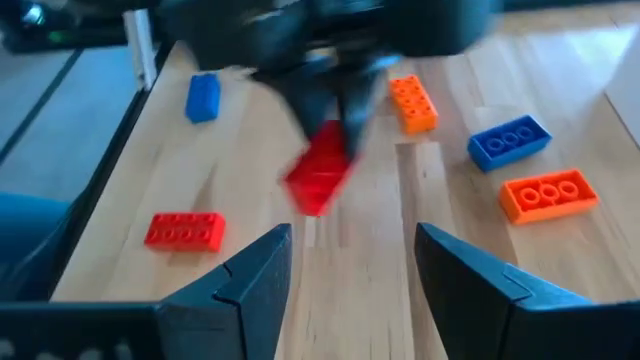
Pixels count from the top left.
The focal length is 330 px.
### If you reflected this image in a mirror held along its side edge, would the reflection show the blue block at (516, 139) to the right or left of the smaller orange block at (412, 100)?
left

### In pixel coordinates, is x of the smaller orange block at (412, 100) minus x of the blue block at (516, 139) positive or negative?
negative

